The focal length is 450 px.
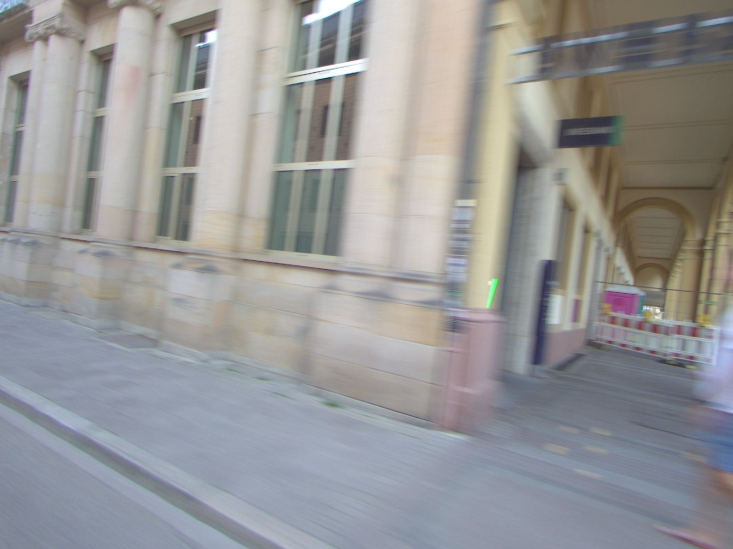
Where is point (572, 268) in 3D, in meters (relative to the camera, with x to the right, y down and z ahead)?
(5.05, -0.13, 10.98)

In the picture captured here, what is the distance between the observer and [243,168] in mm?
6846

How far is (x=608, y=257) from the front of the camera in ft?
62.2

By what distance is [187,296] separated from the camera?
655 centimetres

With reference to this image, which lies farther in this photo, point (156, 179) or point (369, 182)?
point (156, 179)

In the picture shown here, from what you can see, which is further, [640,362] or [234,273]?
[640,362]

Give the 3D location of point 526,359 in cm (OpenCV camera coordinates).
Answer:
(267, 137, 747)

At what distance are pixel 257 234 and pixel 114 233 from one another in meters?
3.20

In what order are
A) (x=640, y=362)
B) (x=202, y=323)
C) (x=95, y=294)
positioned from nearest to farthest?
(x=202, y=323), (x=95, y=294), (x=640, y=362)

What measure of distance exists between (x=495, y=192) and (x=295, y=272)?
284cm

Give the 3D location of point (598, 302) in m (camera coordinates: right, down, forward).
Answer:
(8.38, 0.98, 16.19)

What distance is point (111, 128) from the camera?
8171 mm

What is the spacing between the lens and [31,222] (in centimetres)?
969

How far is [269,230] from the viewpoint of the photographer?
695 centimetres

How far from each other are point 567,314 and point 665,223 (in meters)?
20.2

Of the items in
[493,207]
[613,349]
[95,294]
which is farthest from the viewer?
[613,349]

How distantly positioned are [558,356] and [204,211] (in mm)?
7940

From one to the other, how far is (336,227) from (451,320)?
17800mm

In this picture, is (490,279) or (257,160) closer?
(490,279)

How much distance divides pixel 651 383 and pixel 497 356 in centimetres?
549

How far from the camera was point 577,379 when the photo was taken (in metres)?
7.95

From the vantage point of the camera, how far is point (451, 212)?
4652 millimetres

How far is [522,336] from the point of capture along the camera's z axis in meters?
7.49
